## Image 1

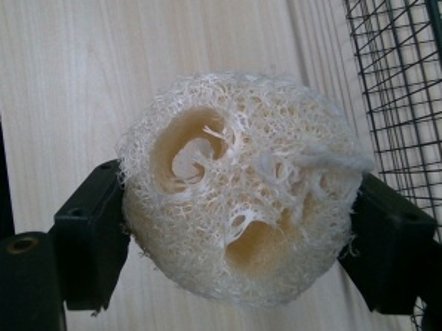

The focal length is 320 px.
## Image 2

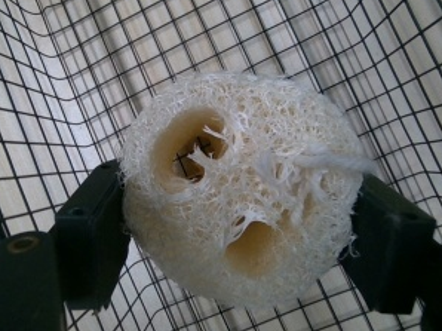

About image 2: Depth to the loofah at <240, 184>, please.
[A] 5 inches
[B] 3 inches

[B]

